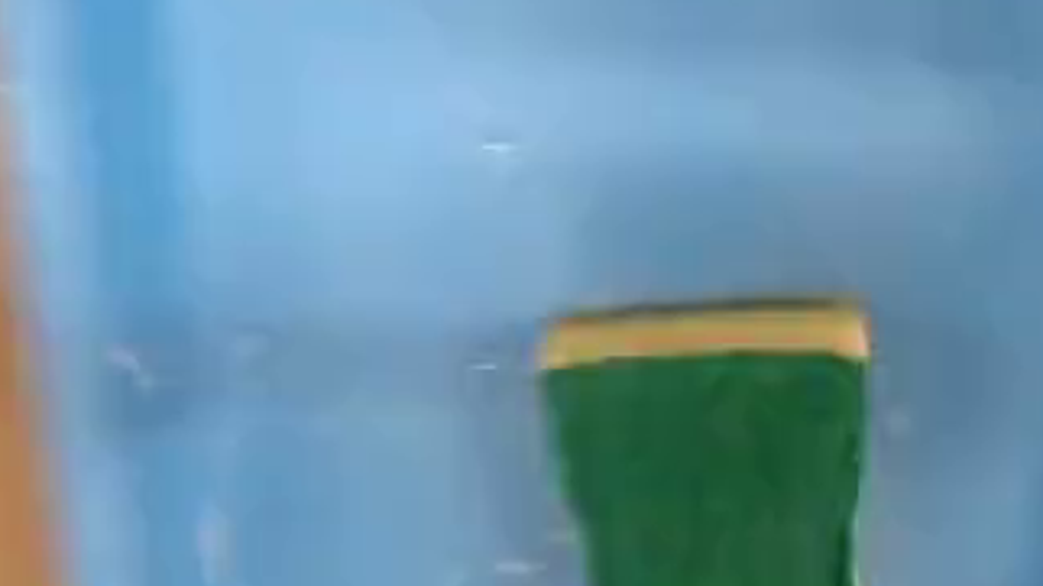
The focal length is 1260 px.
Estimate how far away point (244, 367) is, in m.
0.296
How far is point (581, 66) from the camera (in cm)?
26.7
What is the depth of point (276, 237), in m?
0.283
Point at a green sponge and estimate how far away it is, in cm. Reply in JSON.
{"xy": [704, 425], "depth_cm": 26.6}
